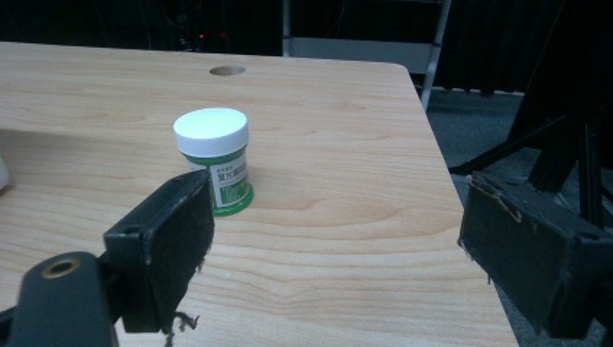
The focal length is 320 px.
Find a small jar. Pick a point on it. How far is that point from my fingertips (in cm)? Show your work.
Where the fingertips would meet: at (330, 191), depth ≈ 11.2 cm
Small jar: at (211, 129), depth ≈ 17.0 cm
Ahead = object depth − fingertip depth = 17.0 − 11.2 = 5.8 cm
Right of the fingertips ≈ -6.0 cm
Down from the fingertips ≈ -3.0 cm
Total distance = √(ahead² + right² + down²) = √(5.8² + (-6.0)² + (-3.0)²) = 8.9 cm
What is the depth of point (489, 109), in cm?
182.3
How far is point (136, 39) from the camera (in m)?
1.639
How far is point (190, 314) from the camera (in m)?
0.139
